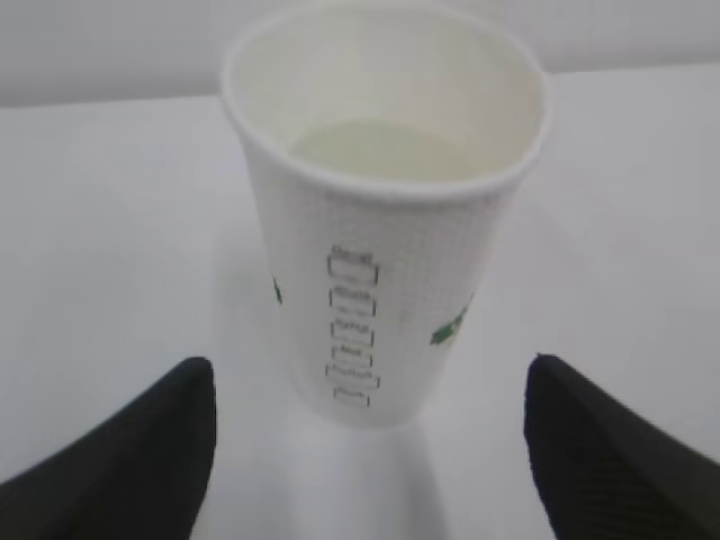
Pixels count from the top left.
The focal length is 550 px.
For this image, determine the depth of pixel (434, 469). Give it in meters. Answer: 0.192 meters
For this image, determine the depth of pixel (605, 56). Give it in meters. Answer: 0.418 meters
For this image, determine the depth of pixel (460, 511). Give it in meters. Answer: 0.182 meters
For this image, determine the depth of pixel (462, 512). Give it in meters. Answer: 0.182 meters
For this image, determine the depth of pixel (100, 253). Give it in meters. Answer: 0.265 meters
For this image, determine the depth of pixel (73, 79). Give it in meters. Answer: 0.356 meters
